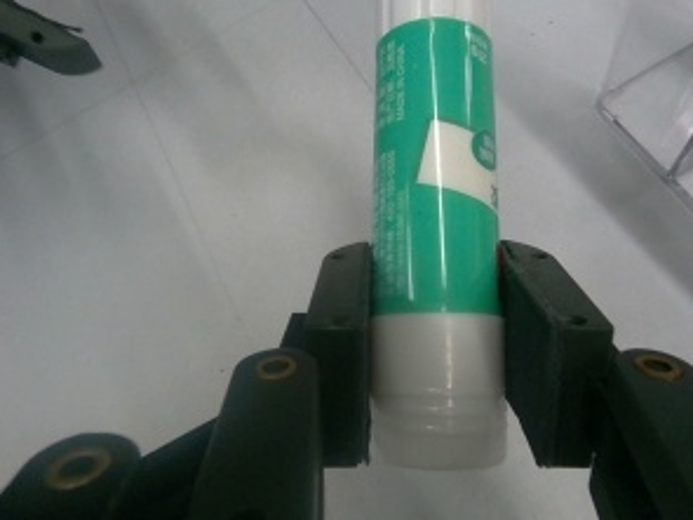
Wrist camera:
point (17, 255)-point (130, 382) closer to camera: point (130, 382)
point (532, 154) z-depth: 187 millimeters
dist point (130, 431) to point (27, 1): 253 millimeters
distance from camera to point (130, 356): 200 millimeters
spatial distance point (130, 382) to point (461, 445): 158 millimeters
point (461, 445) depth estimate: 73 millimeters
